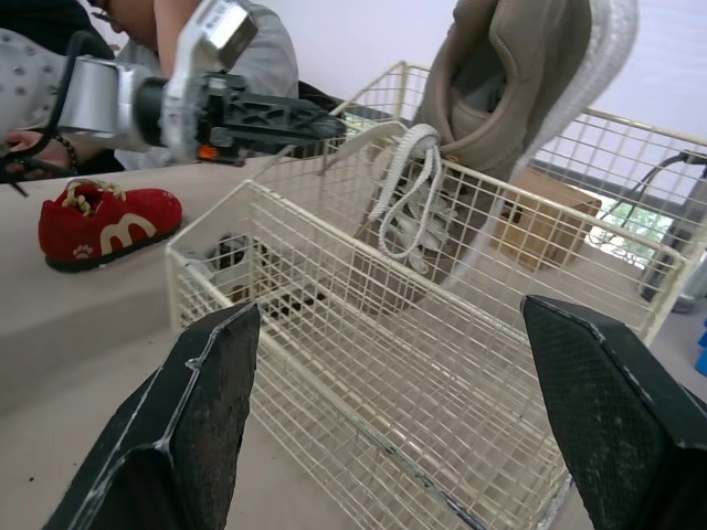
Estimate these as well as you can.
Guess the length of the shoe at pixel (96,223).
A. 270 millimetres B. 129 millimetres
B. 129 millimetres
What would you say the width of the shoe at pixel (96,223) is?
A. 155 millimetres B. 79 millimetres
B. 79 millimetres
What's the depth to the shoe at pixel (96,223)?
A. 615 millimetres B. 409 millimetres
B. 409 millimetres
